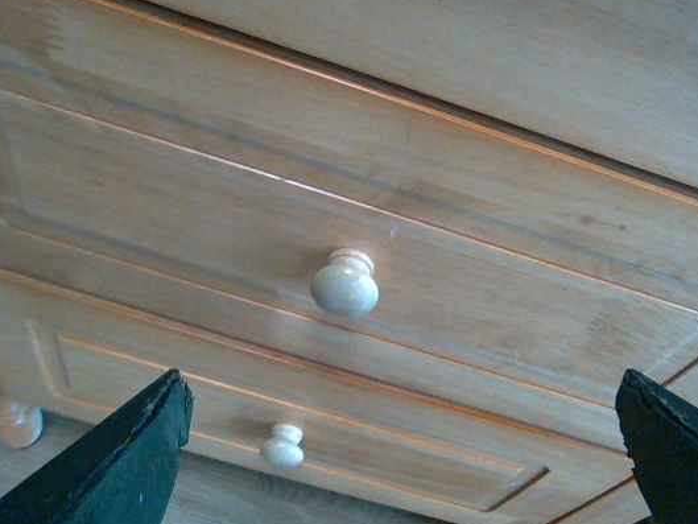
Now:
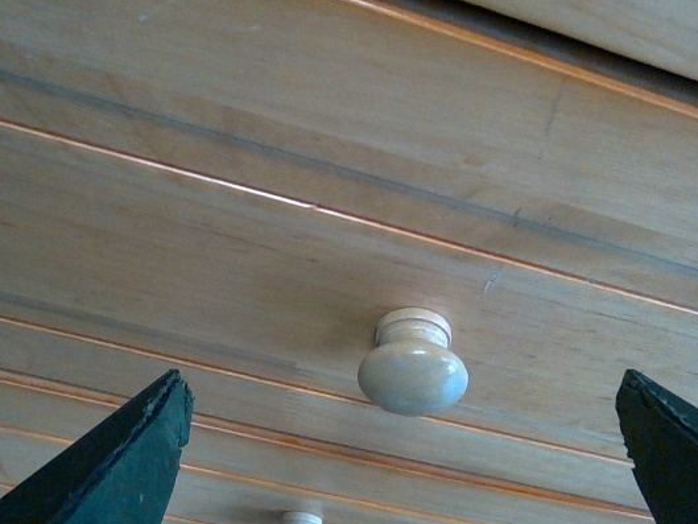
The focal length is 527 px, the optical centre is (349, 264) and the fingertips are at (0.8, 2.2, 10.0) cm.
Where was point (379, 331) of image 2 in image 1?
[327, 262]
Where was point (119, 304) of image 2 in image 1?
[165, 242]
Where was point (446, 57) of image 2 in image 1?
[347, 96]
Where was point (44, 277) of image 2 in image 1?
[119, 222]
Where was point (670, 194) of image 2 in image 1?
[485, 176]
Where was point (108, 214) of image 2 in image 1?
[164, 180]
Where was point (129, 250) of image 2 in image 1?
[174, 204]
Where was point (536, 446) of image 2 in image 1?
[448, 364]
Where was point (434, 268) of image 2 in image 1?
[358, 221]
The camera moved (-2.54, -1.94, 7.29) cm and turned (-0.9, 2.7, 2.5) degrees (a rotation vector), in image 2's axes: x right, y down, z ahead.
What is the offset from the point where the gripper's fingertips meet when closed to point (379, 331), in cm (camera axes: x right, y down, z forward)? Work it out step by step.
Match in image 1: (327, 262)
Lens distortion: small
Without the rotation = (327, 262) rotated by (0.9, -2.7, -2.5) degrees = (302, 255)
Disparity in x = 302 - 379 = -77 px
Pixels from centre = 302 - 349 = -47 px
Depth = (focal length * move right - pixels from centre * move ahead) / disparity = (527 * (-2.54) - (-47) * 7.29) / (-77) = (-1338.58 - (-342.63)) / (-77) = -995.95 / (-77) = 12.9 cm
Right of the camera = (x - centre x) * depth / focal length = (379 - 349) * 12.9 / 527 = 0.7 cm
Down from the camera = (y - centre y) * depth / focal length = (331 - 264) * 12.9 / 527 = 1.6 cm
Offset = (right, down, depth) - fingertips = (0.7, 1.6, 12.9) - (0.8, 2.2, 10.0) = (-0.1, -0.6, 2.9) cm
Is that point where the fingertips would close? no
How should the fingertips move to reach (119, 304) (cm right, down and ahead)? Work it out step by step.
Match in image 1: (165, 242)
Lens distortion: small
Without the rotation = (165, 242) rotated by (0.9, -2.7, -2.5) degrees = (136, 242)
Disparity in y = 242 - 304 = -62 px
Pixels from centre = 242 - 264 = -22 px
Depth = (focal length * move down - pixels from centre * move ahead) / disparity = (527 * (-1.94) - (-22) * 7.29) / (-62) = (-1022.38 - (-160.38)) / (-62) = -862 / (-62) = 13.9 cm
Right of the camera = (x - centre x) * depth / focal length = (119 - 349) * 13.9 / 527 = -6.1 cm
Down from the camera = (y - centre y) * depth / focal length = (304 - 264) * 13.9 / 527 = 1.1 cm
Offset = (right, down, depth) - fingertips = (-6.1, 1.1, 13.9) - (0.8, 2.2, 10.0) = (-6.9, -1.1, 3.9) cm
Is that point where the fingertips would close? no
